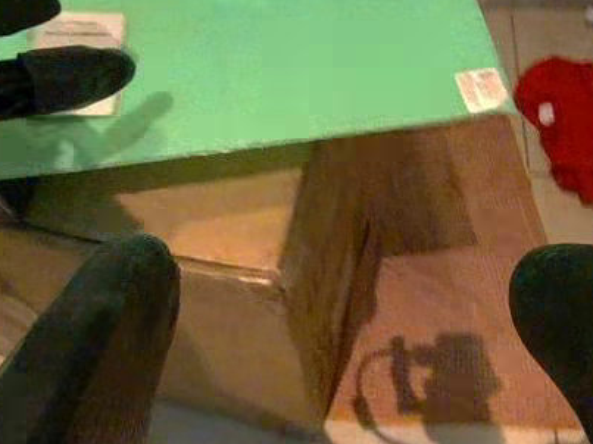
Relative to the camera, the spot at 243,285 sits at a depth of 12.7 inches.
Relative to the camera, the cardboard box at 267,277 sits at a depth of 12.6 inches.
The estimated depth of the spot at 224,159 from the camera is 14.1 inches.
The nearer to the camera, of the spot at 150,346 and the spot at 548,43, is the spot at 150,346.
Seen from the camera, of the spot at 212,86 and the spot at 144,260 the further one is the spot at 212,86.
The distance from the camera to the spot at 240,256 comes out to 12.8 inches.
